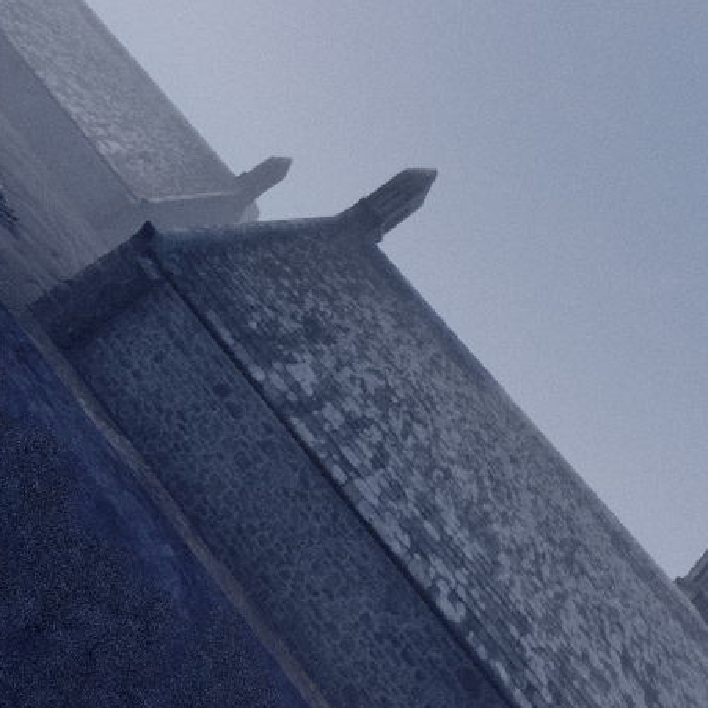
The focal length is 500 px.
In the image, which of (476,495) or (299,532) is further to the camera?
(476,495)

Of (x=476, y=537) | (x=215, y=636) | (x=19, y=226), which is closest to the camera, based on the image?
(x=215, y=636)

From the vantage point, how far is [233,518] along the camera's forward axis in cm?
1196

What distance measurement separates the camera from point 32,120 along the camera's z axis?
31147 mm

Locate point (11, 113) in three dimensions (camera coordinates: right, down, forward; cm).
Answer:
(-2036, -1458, 3121)

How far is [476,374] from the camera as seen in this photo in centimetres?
1848

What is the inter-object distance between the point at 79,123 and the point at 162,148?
488cm

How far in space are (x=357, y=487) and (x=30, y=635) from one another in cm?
702

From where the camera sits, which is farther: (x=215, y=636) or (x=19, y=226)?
(x=19, y=226)

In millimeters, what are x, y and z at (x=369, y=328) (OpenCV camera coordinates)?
(556, -867, 16076)

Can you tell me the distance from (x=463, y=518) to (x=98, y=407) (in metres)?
9.17

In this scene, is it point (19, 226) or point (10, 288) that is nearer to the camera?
point (10, 288)

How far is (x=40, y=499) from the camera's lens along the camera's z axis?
278 inches

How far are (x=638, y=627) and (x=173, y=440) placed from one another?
14.4 metres

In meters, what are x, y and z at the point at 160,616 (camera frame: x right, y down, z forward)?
(-2.57, 3.51, 7.63)

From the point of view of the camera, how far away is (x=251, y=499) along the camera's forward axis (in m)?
12.0

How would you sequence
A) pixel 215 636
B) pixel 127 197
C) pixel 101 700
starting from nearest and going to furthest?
pixel 101 700 < pixel 215 636 < pixel 127 197

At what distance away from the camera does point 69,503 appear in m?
7.56

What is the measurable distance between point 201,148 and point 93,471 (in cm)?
3321

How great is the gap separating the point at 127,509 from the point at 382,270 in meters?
11.9

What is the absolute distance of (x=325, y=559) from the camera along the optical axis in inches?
465

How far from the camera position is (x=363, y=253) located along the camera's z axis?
61.3 feet

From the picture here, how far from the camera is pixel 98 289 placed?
488 inches
